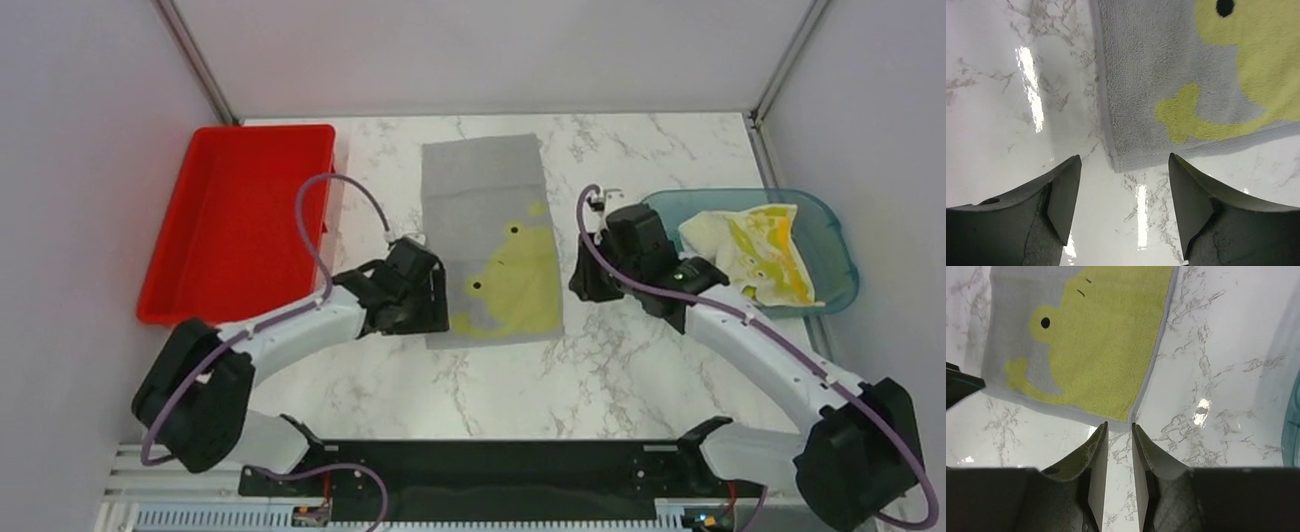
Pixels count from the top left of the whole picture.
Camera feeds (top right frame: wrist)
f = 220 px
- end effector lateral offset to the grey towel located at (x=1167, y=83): 3.4 centimetres to the right
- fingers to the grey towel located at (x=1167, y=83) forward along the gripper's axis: 5.6 centimetres
